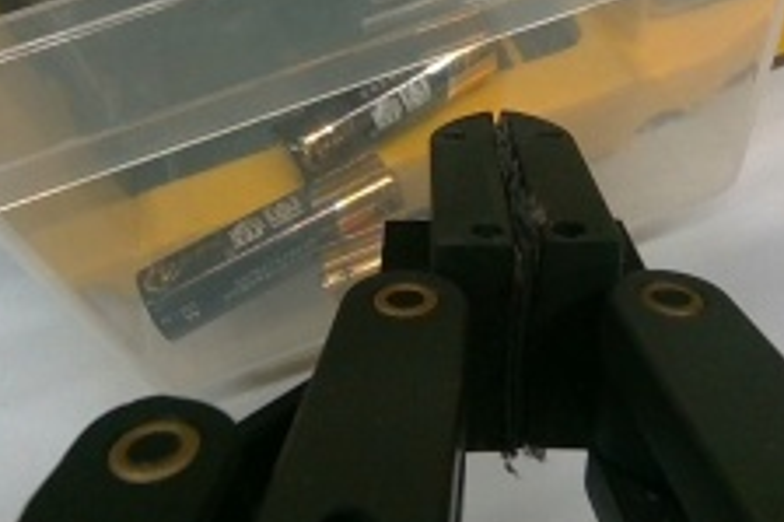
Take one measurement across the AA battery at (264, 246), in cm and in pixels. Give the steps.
True size: about 4.1 cm
Edges: (147, 310), (393, 176)
Apparent size = sqrt((393 - 147)^2 + (310 - 176)^2) = 280 px
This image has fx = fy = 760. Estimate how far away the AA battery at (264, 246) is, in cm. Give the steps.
Depth = focal length * true size / apparent size = 760 * 4.1 / 280 = 11.1 cm
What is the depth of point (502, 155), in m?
0.095
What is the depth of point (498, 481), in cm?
13.7
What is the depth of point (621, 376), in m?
0.068
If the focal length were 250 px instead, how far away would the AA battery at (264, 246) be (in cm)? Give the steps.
Depth = focal length * true size / apparent size = 250 * 4.1 / 280 = 3.7 cm
